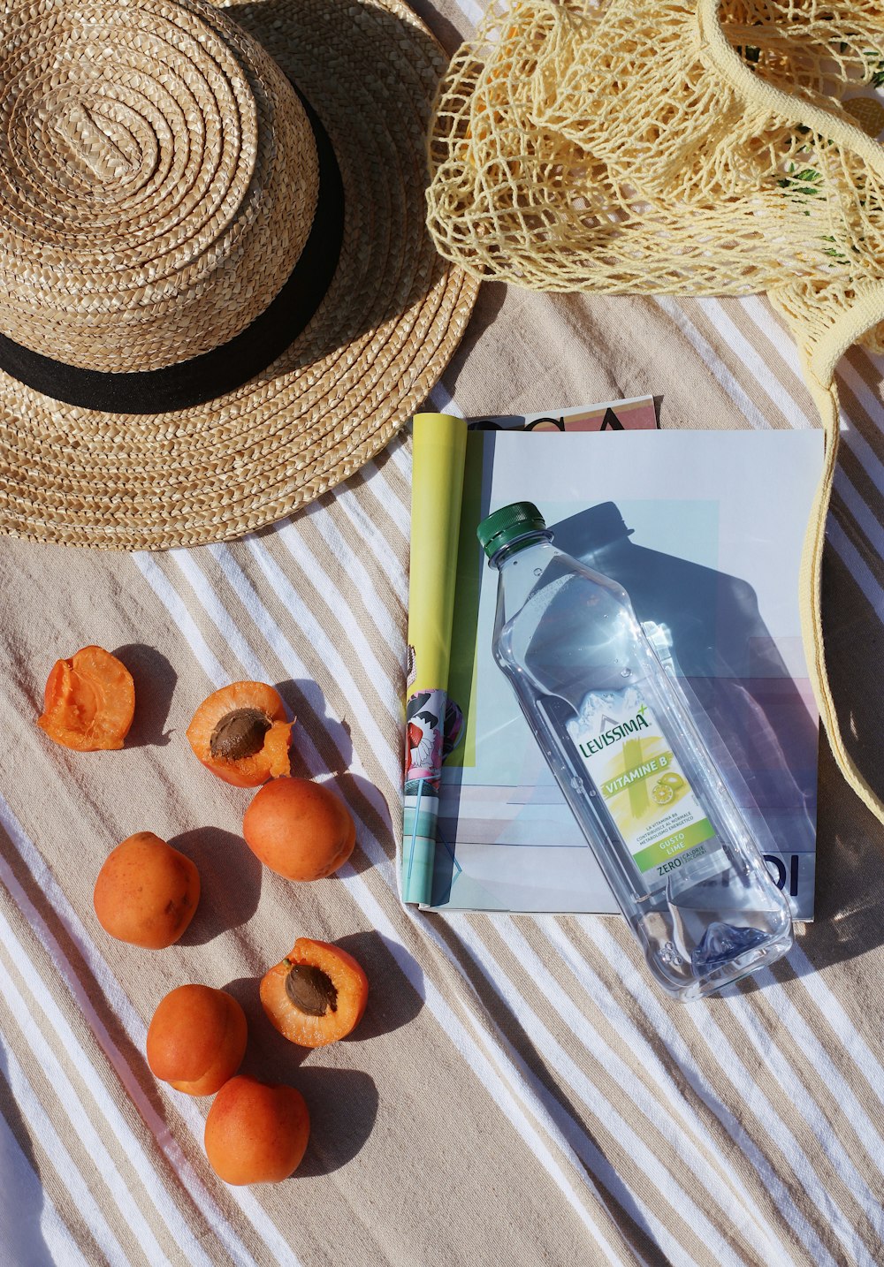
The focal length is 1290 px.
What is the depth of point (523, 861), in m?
0.584
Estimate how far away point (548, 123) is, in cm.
58.1
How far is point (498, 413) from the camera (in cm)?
60.8
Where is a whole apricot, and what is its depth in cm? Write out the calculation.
Location: (300, 829)
Endpoints: (248, 807), (352, 852)
Span in pixels = √((352 − 248)² + (852 − 807)²) = 113 px
Physical span ≈ 4.9 cm
Depth = focal length × physical span ÷ span in pixels = 1290 × 4.9 ÷ 113 = 55.9 cm
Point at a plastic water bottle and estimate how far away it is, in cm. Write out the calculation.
Location: (629, 764)
Endpoints: (499, 510), (740, 977)
Span in pixels = √((740 − 499)² + (977 − 510)²) = 526 px
Physical span ≈ 22.9 cm
Depth = focal length × physical span ÷ span in pixels = 1290 × 22.9 ÷ 526 = 56.2 cm
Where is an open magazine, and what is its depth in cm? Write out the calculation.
Location: (689, 609)
Endpoints: (522, 908), (712, 434)
Span in pixels = √((712 − 522)² + (908 − 434)²) = 511 px
Physical span ≈ 23.3 cm
Depth = focal length × physical span ÷ span in pixels = 1290 × 23.3 ÷ 511 = 58.8 cm
